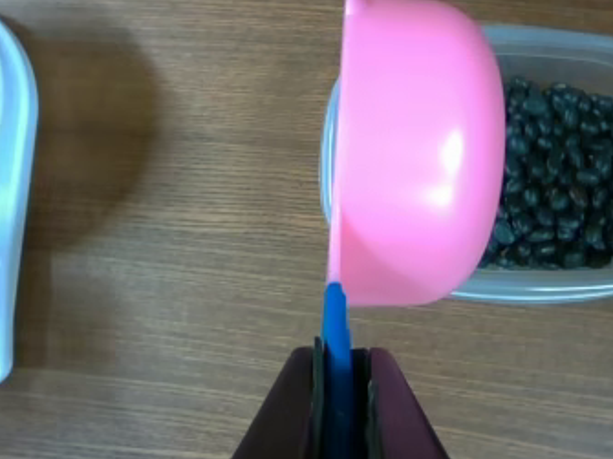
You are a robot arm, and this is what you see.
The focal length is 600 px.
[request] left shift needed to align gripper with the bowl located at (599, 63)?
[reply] No
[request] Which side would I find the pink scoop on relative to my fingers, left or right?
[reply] Looks like right.
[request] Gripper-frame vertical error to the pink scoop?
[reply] Around 4 cm up, I think.
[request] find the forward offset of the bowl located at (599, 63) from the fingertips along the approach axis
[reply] Around 20 cm forward.
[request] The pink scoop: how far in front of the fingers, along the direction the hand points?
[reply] Around 3 cm forward.
